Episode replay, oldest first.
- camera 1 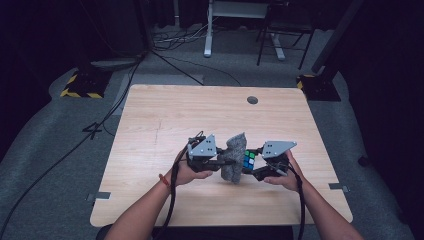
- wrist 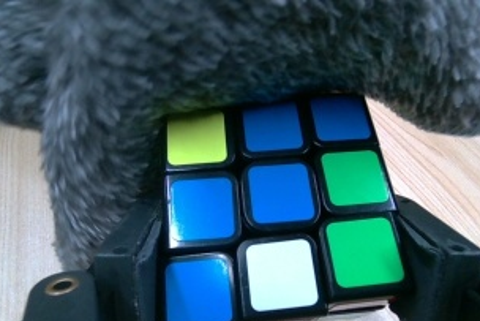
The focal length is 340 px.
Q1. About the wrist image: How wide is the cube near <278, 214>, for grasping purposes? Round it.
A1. Maybe 5 cm.

